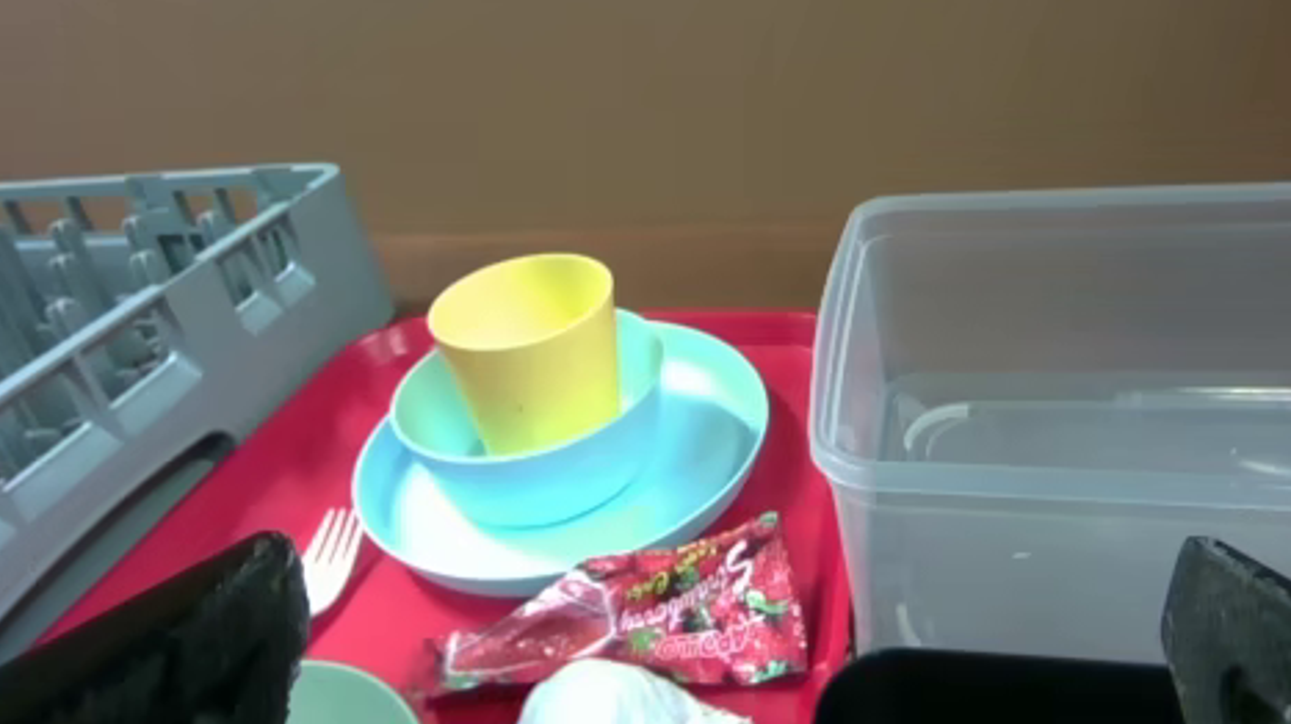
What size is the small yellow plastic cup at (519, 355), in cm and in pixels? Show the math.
True size ≈ 6.5 cm
Endpoints: (456, 381), (615, 318)
Size in pixels = √((615 − 456)² + (381 − 318)²) = 171 px
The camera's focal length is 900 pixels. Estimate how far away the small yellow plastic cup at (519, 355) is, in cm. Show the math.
Depth = focal length × true size ÷ size in pixels = 900 × 6.5 ÷ 171 = 34.2 cm
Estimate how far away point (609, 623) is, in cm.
30.7
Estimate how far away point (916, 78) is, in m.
0.582
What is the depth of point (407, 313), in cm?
57.1
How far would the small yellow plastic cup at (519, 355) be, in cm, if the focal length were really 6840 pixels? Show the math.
Depth = focal length × true size ÷ size in pixels = 6840 × 6.5 ÷ 171 = 260.0 cm
